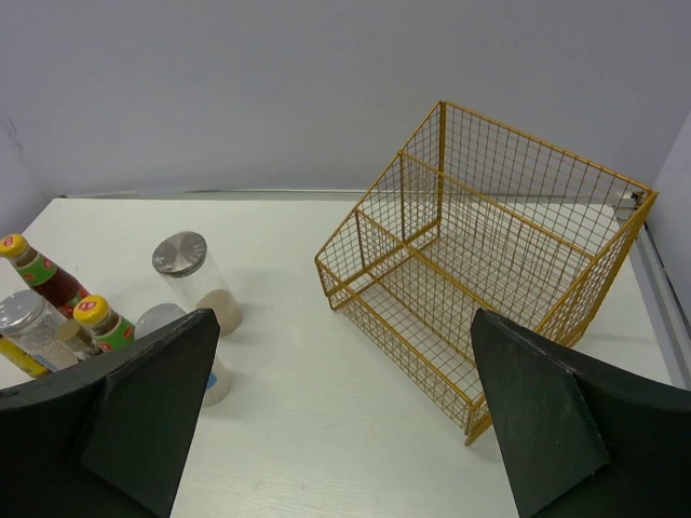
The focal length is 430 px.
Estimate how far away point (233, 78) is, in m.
0.68
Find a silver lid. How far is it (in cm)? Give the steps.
Location: (178, 256)
Opposite edges: (154, 268), (205, 242)
Apparent span = sqrt((205 - 154)**2 + (268 - 242)**2) = 57 px
Real span ~ 6.7 cm
Distance from the camera = focal length * real span / apparent span = 430 * 6.7 / 57 = 50.5 cm
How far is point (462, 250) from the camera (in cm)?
64.8
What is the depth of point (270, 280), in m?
0.67
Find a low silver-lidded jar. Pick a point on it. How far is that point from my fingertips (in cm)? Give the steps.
Where the fingertips would meet: at (341, 317), depth ~ 14.9 cm
Low silver-lidded jar: at (29, 321), depth ~ 49.2 cm
Forward = object depth - fingertip depth = 49.2 - 14.9 = 34.3 cm
Right of the fingertips ~ -36.5 cm
Down from the fingertips ~ 5.4 cm
Distance = sqrt(forward**2 + right**2 + down**2) = sqrt(34.3**2 + (-36.5)**2 + 5.4**2) = 50.4 cm
